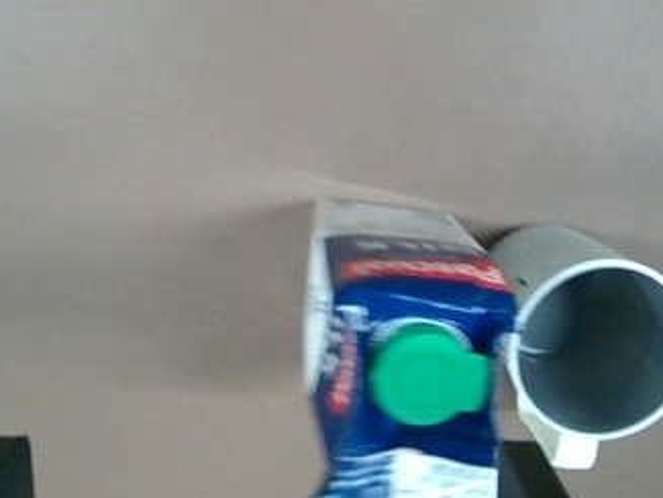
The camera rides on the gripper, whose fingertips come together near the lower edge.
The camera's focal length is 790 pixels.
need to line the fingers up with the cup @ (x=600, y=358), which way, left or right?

right

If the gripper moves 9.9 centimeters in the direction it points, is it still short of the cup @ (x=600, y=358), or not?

yep

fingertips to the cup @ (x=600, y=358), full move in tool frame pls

right by 15.9 centimeters; down by 4.8 centimeters; forward by 24.5 centimeters

